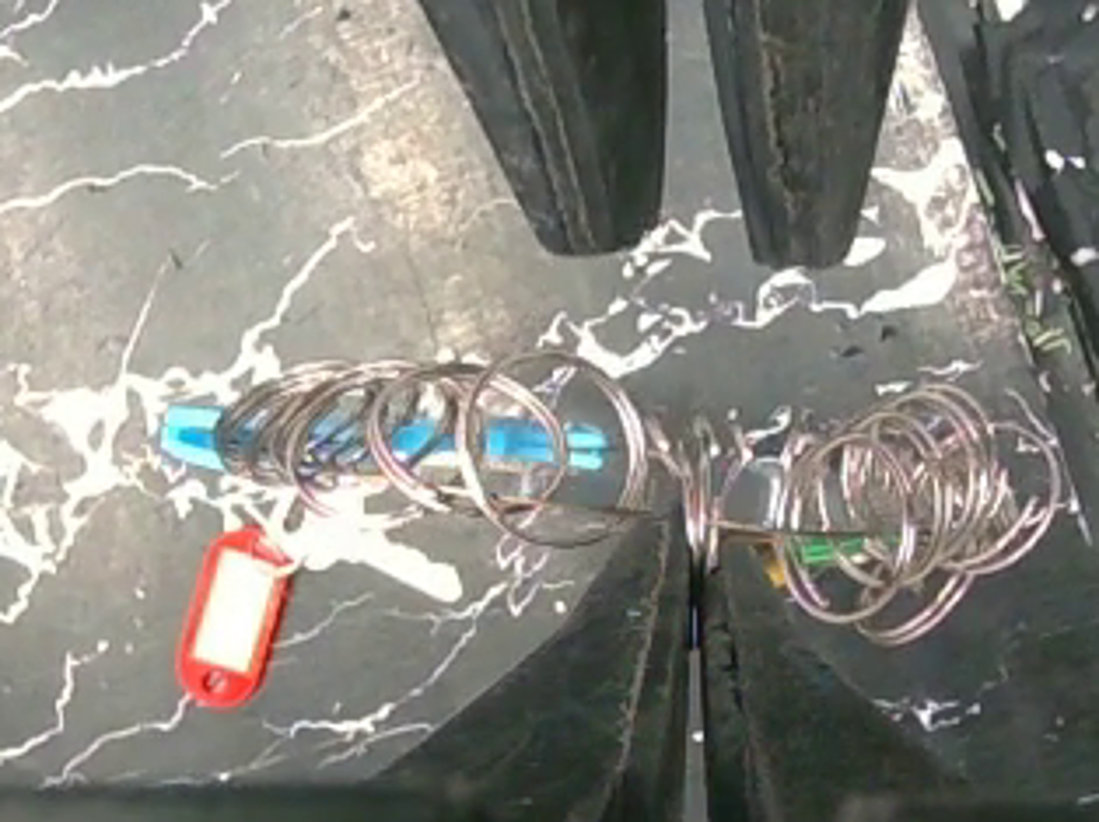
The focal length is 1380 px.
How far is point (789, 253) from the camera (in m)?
0.118
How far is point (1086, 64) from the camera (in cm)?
35.5
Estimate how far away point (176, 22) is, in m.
0.353
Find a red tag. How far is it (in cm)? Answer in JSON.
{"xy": [243, 596], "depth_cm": 35.9}
